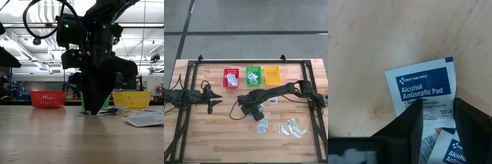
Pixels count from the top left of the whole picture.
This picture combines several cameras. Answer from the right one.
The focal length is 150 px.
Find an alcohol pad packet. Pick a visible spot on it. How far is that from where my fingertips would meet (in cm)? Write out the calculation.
Where the fingertips would meet: pixel (441, 107), depth ≈ 10.9 cm
Alcohol pad packet: pixel (421, 89), depth ≈ 9.4 cm
Ahead = object depth - fingertip depth = 9.4 - 10.9 = -1.5 cm
Right of the fingertips ≈ -1.4 cm
Down from the fingertips ≈ -1.4 cm
Total distance = √(ahead² + right² + down²) = √((-1.5)² + (-1.4)² + (-1.4)²) = 2.5 cm
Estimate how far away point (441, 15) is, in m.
0.09
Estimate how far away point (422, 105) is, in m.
0.09
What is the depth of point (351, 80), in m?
0.10
